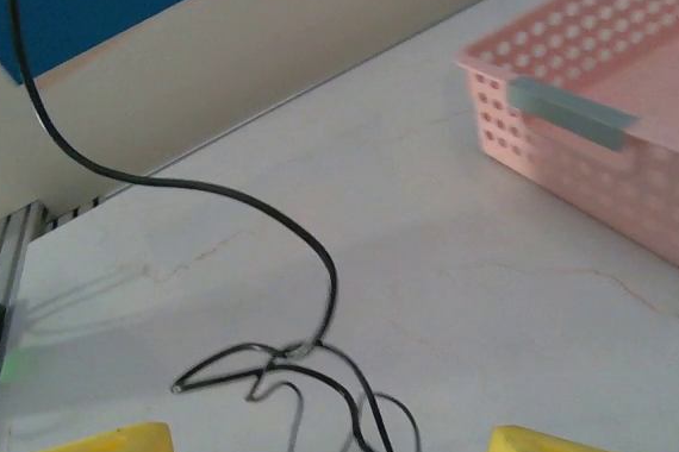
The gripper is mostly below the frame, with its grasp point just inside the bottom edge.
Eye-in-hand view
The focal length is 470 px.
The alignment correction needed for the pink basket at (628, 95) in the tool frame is 225 millimetres right and 39 millimetres up.
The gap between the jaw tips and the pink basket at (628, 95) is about 381 millimetres.
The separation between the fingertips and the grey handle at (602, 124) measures 210 millimetres.
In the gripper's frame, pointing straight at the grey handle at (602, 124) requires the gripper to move up.
